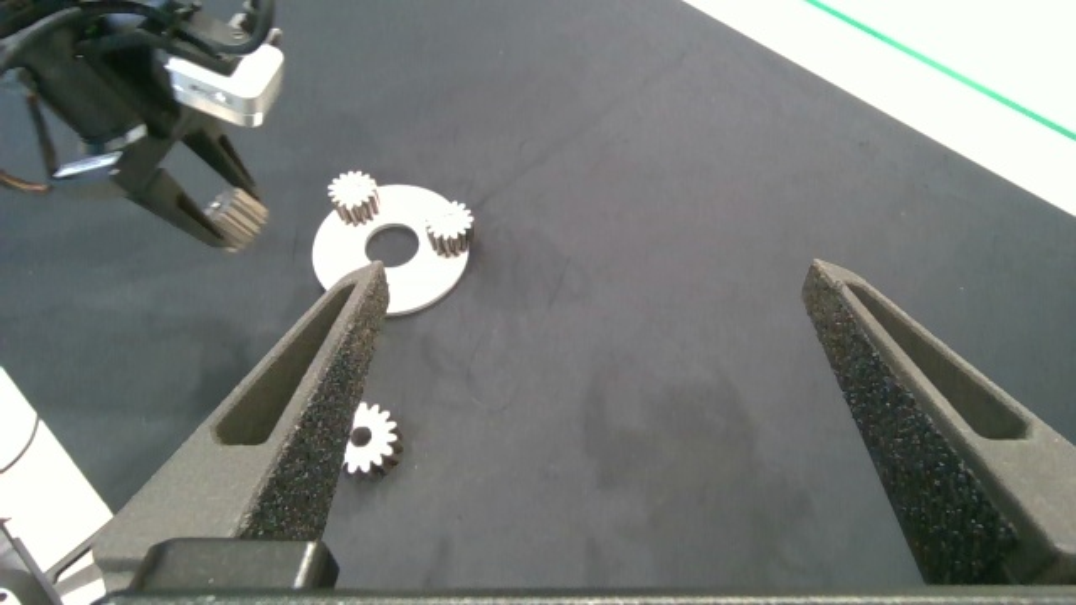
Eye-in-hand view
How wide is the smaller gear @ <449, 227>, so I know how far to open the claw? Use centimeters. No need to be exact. 4
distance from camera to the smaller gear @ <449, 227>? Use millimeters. 475
